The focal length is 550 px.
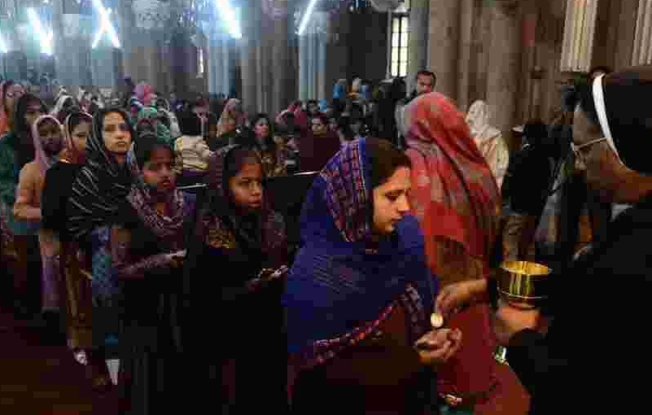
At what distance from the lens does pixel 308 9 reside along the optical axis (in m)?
18.5

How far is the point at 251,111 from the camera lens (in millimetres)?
11616

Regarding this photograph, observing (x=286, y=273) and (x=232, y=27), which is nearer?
(x=286, y=273)

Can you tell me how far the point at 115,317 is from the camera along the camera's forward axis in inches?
118

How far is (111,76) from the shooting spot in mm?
18047

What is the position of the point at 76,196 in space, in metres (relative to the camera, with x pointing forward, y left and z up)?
(3.01, 1.32, 0.06)

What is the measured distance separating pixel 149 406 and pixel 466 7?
6164 millimetres

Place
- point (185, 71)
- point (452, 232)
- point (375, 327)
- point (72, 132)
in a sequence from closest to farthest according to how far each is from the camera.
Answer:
point (375, 327) → point (452, 232) → point (72, 132) → point (185, 71)

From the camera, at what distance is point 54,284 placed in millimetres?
3912

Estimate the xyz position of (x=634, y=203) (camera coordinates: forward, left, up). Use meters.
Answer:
(1.05, -0.60, 0.01)

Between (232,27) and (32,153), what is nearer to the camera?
(32,153)

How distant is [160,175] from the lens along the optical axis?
255 cm

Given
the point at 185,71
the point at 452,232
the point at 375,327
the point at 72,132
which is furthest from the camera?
the point at 185,71

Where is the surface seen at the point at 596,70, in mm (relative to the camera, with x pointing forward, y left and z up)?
(4576, -2271, 1151)

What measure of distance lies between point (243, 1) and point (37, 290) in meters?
8.87

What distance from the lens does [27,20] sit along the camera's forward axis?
1052 inches

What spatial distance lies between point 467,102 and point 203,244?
5761 millimetres

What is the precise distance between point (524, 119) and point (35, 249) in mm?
5397

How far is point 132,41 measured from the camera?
13251 mm

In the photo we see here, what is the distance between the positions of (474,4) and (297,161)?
10.2 ft

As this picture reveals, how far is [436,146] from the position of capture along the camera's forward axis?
7.36 ft

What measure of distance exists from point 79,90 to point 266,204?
13473mm

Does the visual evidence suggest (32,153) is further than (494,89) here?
No
